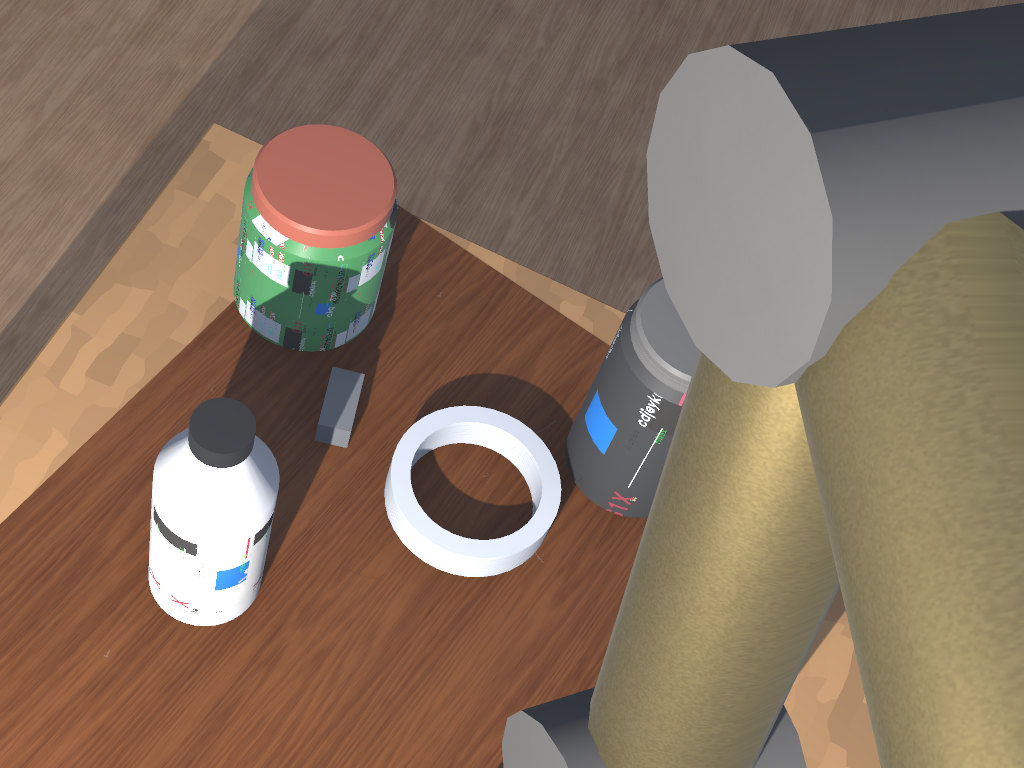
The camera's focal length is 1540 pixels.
[request] I'd like the distance from the camera to the jar located at 314,236.
a) 0.564 metres b) 0.826 metres c) 0.385 metres d) 0.263 metres
[reply] b)
[request] How far is the bottle located at 211,515 from where the picture was taken?
a) 0.718 metres b) 0.452 metres
[reply] a)
[request] Compare the depth of the block located at 339,407 and the spot at pixel 461,73; which is closer to the camera?
a) the block located at 339,407 b) the spot at pixel 461,73
[reply] a)
[request] Report the point-to-point distance between the bottle located at 211,515 and the spot at pixel 461,73.
a) 4.620 metres b) 2.723 metres c) 1.605 metres
[reply] c)
[request] Calculate the distance from the block located at 339,407 to the jar located at 314,236.
a) 0.108 metres b) 0.051 metres c) 0.228 metres
[reply] a)
[request] At what distance from the camera does the spot at pixel 63,505 appear?
a) 0.831 metres b) 0.563 metres
[reply] a)
[request] Identify the one closer to the camera: the spot at pixel 290,119 or the spot at pixel 262,332.
a) the spot at pixel 262,332 b) the spot at pixel 290,119
[reply] a)
[request] As seen in the photo, which lies farther from the camera: the spot at pixel 689,0 or the spot at pixel 432,525?
a) the spot at pixel 432,525 b) the spot at pixel 689,0
[reply] b)
